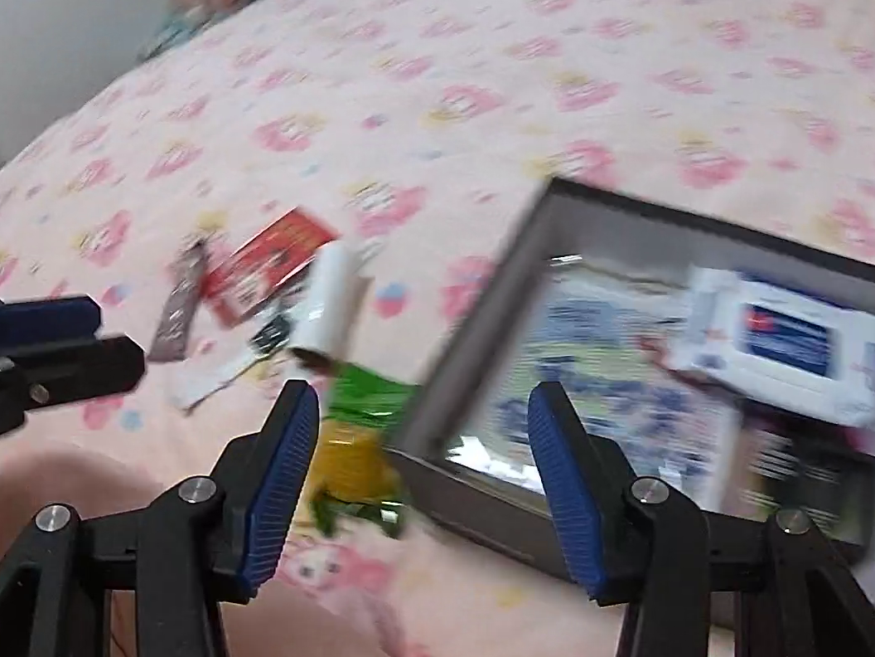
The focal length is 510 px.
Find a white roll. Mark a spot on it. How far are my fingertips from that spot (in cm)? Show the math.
Where the fingertips would meet: pixel (425, 398), depth: about 12.9 cm
White roll: pixel (332, 307), depth: about 39.9 cm
Ahead = object depth - fingertip depth = 39.9 - 12.9 = 27.0 cm
Right of the fingertips: about -7.1 cm
Down from the fingertips: about 0.3 cm
Total distance = sqrt(ahead^2 + right^2 + down^2) = sqrt(27.0^2 + (-7.1)^2 + 0.3^2) = 27.9 cm
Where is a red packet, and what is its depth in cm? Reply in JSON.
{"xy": [270, 263], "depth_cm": 47.1}
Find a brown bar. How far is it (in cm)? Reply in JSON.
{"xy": [180, 307], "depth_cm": 44.4}
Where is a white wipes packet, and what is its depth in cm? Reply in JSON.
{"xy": [785, 339], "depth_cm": 26.9}
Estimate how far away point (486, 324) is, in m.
0.32
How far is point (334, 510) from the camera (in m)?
0.31
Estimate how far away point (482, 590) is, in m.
0.26
